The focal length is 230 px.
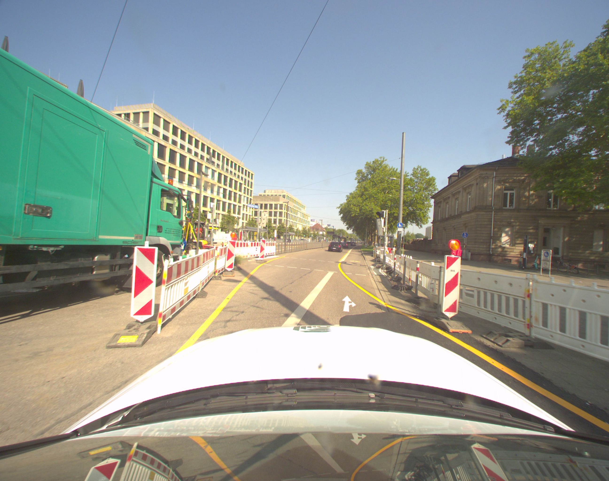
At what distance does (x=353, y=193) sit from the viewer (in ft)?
144

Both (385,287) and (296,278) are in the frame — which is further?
(296,278)

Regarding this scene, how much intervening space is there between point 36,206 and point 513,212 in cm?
3139

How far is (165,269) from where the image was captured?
3722 millimetres

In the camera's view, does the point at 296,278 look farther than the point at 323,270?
No

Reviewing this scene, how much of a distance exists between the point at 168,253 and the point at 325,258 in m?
13.3

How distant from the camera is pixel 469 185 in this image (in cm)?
2626

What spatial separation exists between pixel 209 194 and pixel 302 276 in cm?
5820

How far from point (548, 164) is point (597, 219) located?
381 inches

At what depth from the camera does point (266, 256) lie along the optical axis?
14.4 m

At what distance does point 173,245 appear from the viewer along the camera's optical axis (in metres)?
3.86

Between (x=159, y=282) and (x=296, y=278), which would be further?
(x=296, y=278)

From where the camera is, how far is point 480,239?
23.6 meters

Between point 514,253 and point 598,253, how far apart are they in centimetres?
666

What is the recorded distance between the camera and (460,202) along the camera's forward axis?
28633mm

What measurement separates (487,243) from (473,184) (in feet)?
22.0

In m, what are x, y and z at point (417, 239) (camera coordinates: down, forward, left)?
(0.09, 51.34, -24.40)

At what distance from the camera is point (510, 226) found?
23181 millimetres

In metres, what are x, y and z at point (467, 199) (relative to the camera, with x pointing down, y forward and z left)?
(-4.60, 26.78, -18.64)

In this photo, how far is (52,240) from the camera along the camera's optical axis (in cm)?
362

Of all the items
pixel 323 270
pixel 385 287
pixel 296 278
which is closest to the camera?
pixel 385 287

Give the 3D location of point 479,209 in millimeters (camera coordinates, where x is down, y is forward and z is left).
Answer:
(-3012, 23600, -17728)

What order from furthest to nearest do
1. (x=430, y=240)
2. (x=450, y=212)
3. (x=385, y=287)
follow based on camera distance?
(x=430, y=240)
(x=450, y=212)
(x=385, y=287)
